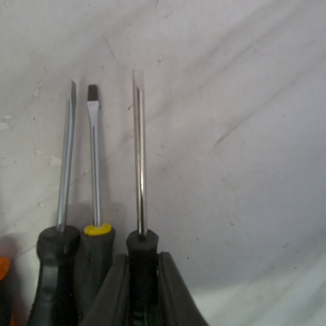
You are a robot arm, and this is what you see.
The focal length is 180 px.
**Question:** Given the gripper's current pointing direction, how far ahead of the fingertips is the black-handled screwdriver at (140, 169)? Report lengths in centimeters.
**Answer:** 3.1 cm

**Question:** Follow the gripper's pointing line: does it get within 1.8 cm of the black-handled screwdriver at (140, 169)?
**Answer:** No

